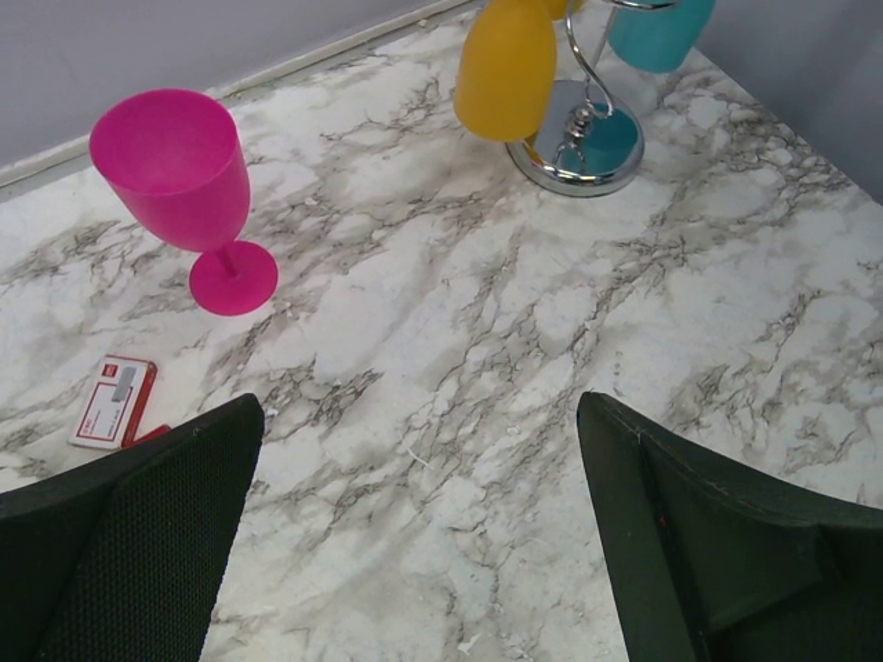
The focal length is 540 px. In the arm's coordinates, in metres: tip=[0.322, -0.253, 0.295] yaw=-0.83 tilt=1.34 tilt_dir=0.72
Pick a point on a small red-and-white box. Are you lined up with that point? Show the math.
Small red-and-white box: at (117, 396)
Spot straight below the gripper: (402, 530)
Gap right in the picture: about -0.215 m
Gap up in the picture: about 0.092 m
Picture right, in the arm's axes = (cos(yaw), sin(yaw)) = (cos(-0.83), sin(-0.83)) = (0.675, -0.738)
Picture up, in the arm's axes = (-sin(yaw), cos(yaw)) = (0.738, 0.675)
Move = gap right * picture right + gap up * picture up = -0.215 * (0.675, -0.738) + 0.092 * (0.738, 0.675) = (-0.077, 0.221) m
New position = tip + move = (0.322, -0.253) + (-0.077, 0.221) = (0.245, -0.032) m
Length of the move = sqrt((-0.077)^2 + 0.221^2) = 0.234 m
Lined up (within 0.02 m)? 0.234 >= 0.02, so no
